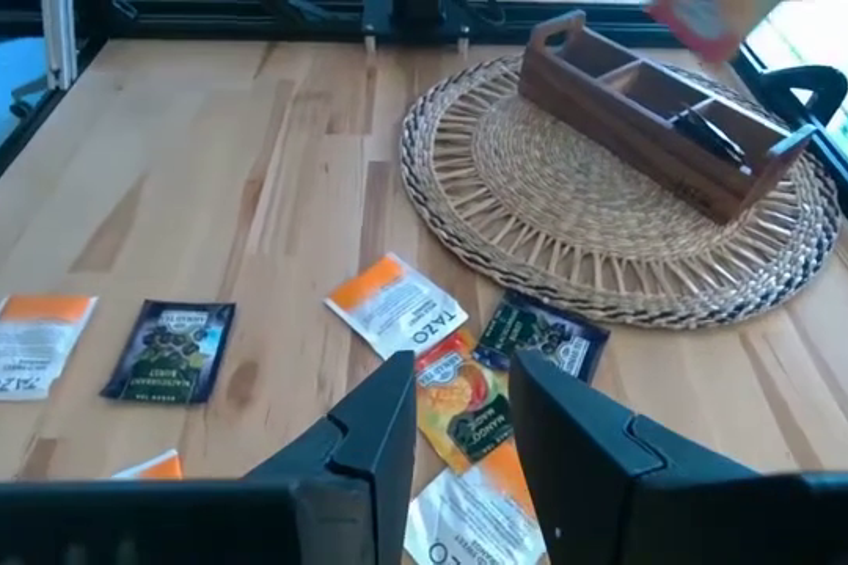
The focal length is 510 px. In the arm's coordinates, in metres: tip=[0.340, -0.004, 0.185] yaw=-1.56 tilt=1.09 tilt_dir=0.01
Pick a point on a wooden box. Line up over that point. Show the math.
Wooden box: at (649, 115)
Where the gripper would land: below the image
Gap right in the image ≈ 0.174 m
Gap up in the image ≈ 0.322 m
Image right, in the arm's axes = (cos(yaw), sin(yaw)) = (cos(-1.56), sin(-1.56)) = (0.011, -1.000)
Image up, in the arm's axes = (-sin(yaw), cos(yaw)) = (1.000, 0.011)
Move = gap right × image right + gap up × image up = 0.174 × (0.011, -1.000) + 0.322 × (1.000, 0.011) = (0.324, -0.170) m
Goal = tip + move = (0.340, -0.004) + (0.324, -0.170) = (0.664, -0.174) m
Distance to move = √(0.324² + (-0.170)²) = 0.366 m
Lined up to begin with (within 0.02 m)? 0.366 ≥ 0.02, so no
